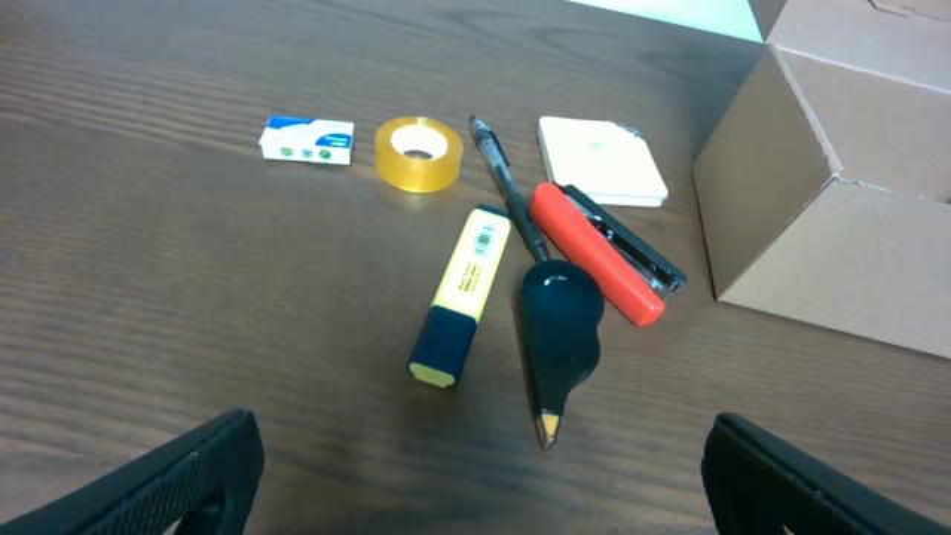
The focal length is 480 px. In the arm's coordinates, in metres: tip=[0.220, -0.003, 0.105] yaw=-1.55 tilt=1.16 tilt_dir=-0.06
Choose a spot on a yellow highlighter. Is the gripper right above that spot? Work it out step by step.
Yellow highlighter: at (437, 358)
Going straight down, the gripper lands: below the picture
Offset right in the picture ~ 0.000 m
Offset up in the picture ~ 0.073 m
Picture right, in the arm's axes = (cos(yaw), sin(yaw)) = (cos(-1.55), sin(-1.55)) = (0.021, -1.000)
Picture up, in the arm's axes = (-sin(yaw), cos(yaw)) = (1.000, 0.021)
Move = offset right * picture right + offset up * picture up = 0.000 * (0.021, -1.000) + 0.073 * (1.000, 0.021) = (0.073, 0.002) m
Goal = tip + move = (0.220, -0.003) + (0.073, 0.002) = (0.293, -0.001) m
Distance to move = sqrt(0.073**2 + 0.002**2) = 0.073 m
Lined up (within 0.02 m)? 0.073 >= 0.02, so no
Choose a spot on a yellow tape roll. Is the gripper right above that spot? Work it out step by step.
Yellow tape roll: at (418, 143)
Going straight down, the gripper lands: below the picture
Offset right in the picture ~ -0.022 m
Offset up in the picture ~ 0.227 m
Picture right, in the arm's axes = (cos(yaw), sin(yaw)) = (cos(-1.55), sin(-1.55)) = (0.021, -1.000)
Picture up, in the arm's axes = (-sin(yaw), cos(yaw)) = (1.000, 0.021)
Move = offset right * picture right + offset up * picture up = -0.022 * (0.021, -1.000) + 0.227 * (1.000, 0.021) = (0.227, 0.027) m
Goal = tip + move = (0.220, -0.003) + (0.227, 0.027) = (0.447, 0.024) m
Distance to move = sqrt(0.227**2 + 0.027**2) = 0.229 m
Lined up (within 0.02 m)? 0.229 >= 0.02, so no
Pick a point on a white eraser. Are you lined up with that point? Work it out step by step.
White eraser: at (299, 138)
Going straight down, the gripper lands: below the picture
Offset right in the picture ~ -0.094 m
Offset up in the picture ~ 0.213 m
Picture right, in the arm's axes = (cos(yaw), sin(yaw)) = (cos(-1.55), sin(-1.55)) = (0.021, -1.000)
Picture up, in the arm's axes = (-sin(yaw), cos(yaw)) = (1.000, 0.021)
Move = offset right * picture right + offset up * picture up = -0.094 * (0.021, -1.000) + 0.213 * (1.000, 0.021) = (0.211, 0.098) m
Goal = tip + move = (0.220, -0.003) + (0.211, 0.098) = (0.431, 0.095) m
Distance to move = sqrt(0.211**2 + 0.098**2) = 0.233 m
Lined up (within 0.02 m)? 0.233 >= 0.02, so no
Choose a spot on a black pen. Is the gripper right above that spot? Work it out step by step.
Black pen: at (486, 141)
Going straight down, the gripper lands: below the picture
Offset right in the picture ~ 0.024 m
Offset up in the picture ~ 0.246 m
Picture right, in the arm's axes = (cos(yaw), sin(yaw)) = (cos(-1.55), sin(-1.55)) = (0.021, -1.000)
Picture up, in the arm's axes = (-sin(yaw), cos(yaw)) = (1.000, 0.021)
Move = offset right * picture right + offset up * picture up = 0.024 * (0.021, -1.000) + 0.246 * (1.000, 0.021) = (0.247, -0.019) m
Goal = tip + move = (0.220, -0.003) + (0.247, -0.019) = (0.467, -0.022) m
Distance to move = sqrt(0.247**2 + (-0.019)**2) = 0.248 m
Lined up (within 0.02 m)? 0.248 >= 0.02, so no
